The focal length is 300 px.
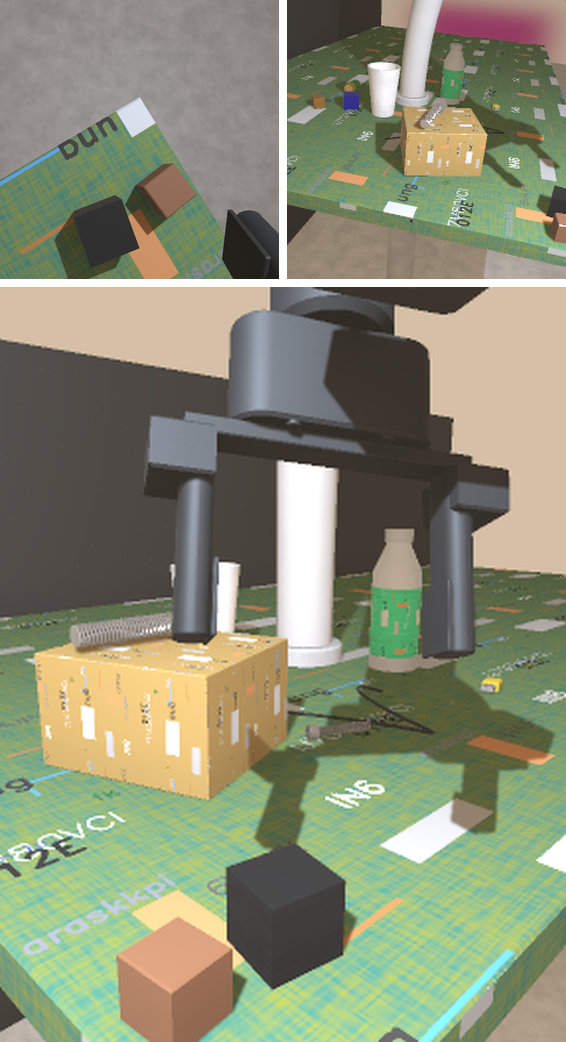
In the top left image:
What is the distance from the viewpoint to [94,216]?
7.87 inches

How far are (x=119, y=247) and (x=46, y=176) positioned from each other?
3.10 inches

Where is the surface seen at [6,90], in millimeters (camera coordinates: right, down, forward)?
(-425, -155, 910)

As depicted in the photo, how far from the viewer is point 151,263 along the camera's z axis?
0.787 ft

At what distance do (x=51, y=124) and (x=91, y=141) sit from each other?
0.73 meters

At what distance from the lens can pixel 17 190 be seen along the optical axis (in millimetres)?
223

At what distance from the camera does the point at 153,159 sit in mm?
249

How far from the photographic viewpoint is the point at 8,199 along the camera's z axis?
22.1 cm

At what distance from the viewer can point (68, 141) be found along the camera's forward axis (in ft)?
0.77

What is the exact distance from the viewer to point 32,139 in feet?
2.99

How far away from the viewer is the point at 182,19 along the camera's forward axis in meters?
1.06

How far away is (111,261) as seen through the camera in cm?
23.3

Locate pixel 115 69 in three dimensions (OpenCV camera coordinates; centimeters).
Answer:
(-8.2, -23.4, 99.4)

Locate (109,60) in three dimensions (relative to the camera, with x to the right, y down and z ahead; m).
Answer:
(-0.104, -0.265, 0.992)
